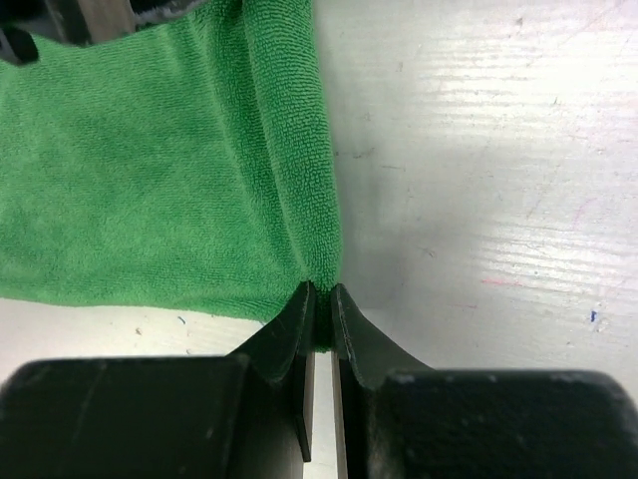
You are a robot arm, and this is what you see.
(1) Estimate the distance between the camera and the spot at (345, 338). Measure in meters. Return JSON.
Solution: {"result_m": 0.091}
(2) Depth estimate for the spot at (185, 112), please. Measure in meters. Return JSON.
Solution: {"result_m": 0.167}
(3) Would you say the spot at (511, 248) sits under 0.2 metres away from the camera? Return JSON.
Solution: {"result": true}
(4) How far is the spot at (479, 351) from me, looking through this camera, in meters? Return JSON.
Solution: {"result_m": 0.157}
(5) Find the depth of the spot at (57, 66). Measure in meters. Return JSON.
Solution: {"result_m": 0.177}
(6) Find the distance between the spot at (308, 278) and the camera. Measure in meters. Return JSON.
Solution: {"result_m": 0.149}
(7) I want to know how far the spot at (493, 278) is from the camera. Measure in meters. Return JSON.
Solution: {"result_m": 0.148}
